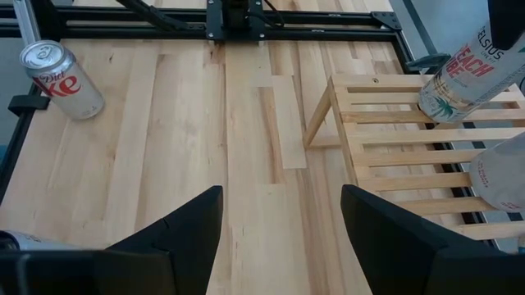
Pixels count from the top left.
Query: If a sensor reports each object's distance from the lens in meters, which reading would be higher, the white can near (x=484, y=69) or the silver-and-red can near (x=55, y=72)?
(A) the silver-and-red can (B) the white can
Result: (A)
Query: Is the white can near (x=484, y=69) more or less of a hazard to an arm working on the left side of the view than to one on the right?
(A) less (B) more
Result: (A)
Query: If the box drawn around the white can near (x=484, y=69) is expanded until it covers the silver-and-red can near (x=55, y=72) too, which vertical edge of the box stays where it was, the left or right one?
(A) left (B) right
Result: (B)
Query: If the camera may only move in a straight line, which of the silver-and-red can near (x=55, y=72) or the white can near (x=484, y=69) is the shorter trip to bump?
(A) the white can (B) the silver-and-red can
Result: (A)
